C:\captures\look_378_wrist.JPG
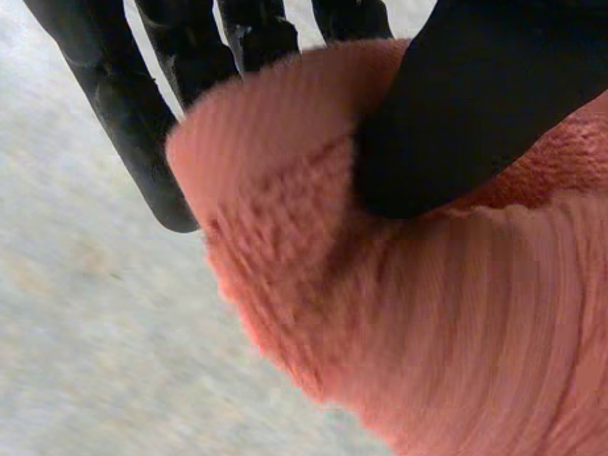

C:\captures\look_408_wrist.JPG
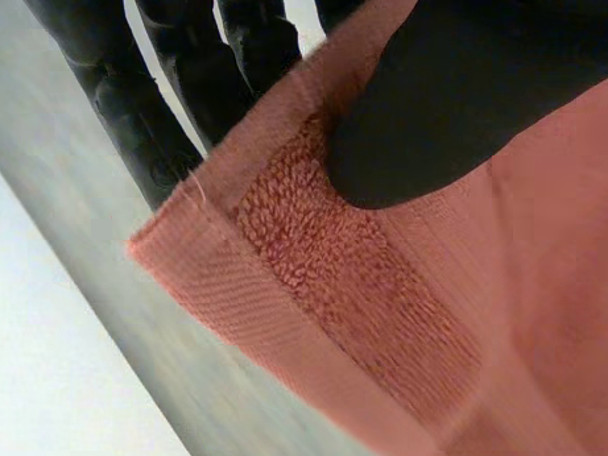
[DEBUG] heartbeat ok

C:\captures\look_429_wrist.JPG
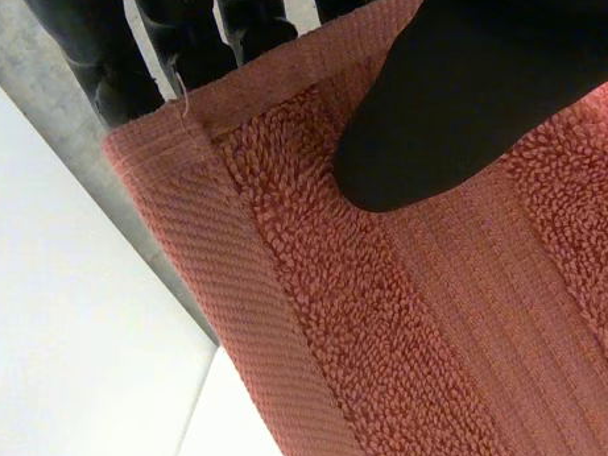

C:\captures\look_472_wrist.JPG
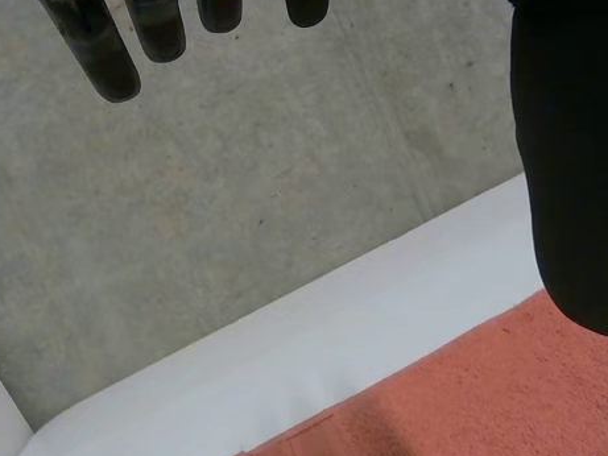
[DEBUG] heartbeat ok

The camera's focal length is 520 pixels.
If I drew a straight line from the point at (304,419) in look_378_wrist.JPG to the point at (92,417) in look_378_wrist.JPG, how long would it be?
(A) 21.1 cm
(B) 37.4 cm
(A) 21.1 cm
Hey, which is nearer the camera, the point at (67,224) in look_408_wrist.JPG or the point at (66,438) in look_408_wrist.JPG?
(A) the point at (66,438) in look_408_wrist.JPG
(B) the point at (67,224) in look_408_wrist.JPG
(A) the point at (66,438) in look_408_wrist.JPG
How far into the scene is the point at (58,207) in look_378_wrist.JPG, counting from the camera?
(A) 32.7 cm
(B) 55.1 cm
(B) 55.1 cm
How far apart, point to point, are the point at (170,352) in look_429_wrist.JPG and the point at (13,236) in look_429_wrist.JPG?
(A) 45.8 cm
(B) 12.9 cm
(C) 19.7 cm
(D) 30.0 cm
(C) 19.7 cm
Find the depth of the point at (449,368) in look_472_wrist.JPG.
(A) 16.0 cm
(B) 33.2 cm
(B) 33.2 cm
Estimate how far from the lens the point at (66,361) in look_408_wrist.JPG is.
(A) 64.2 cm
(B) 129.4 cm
(A) 64.2 cm
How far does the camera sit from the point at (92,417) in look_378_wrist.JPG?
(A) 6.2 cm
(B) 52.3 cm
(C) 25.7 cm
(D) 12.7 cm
(B) 52.3 cm
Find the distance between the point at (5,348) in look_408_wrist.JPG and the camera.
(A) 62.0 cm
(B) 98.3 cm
(A) 62.0 cm
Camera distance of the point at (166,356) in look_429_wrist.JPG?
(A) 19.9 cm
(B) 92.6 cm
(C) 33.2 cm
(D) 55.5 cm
(D) 55.5 cm
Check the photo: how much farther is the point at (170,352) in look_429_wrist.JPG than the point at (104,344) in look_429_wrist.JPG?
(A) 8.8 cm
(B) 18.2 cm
(A) 8.8 cm
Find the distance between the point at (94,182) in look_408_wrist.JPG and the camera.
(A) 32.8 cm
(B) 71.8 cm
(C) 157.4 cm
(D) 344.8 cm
(B) 71.8 cm
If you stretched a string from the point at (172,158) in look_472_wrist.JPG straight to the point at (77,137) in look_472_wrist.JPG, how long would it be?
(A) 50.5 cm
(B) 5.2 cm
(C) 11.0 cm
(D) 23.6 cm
(C) 11.0 cm
